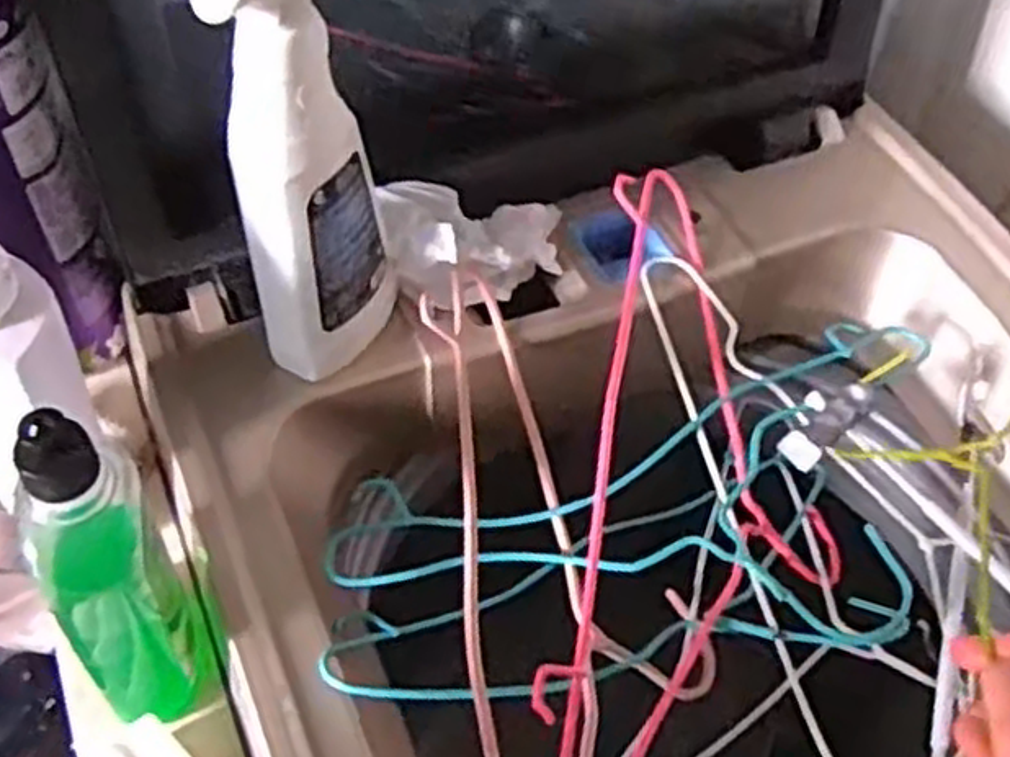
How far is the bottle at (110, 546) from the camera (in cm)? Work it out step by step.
Edge pixels: (35, 408), (177, 720)
True size ~ 15.3 cm
Size in the image = sqrt((177 - 35)**2 + (720 - 408)**2) = 343 px
Focal length ~ 1080 px
Depth = focal length * true size / size in the image = 1080 * 15.3 / 343 = 48.2 cm
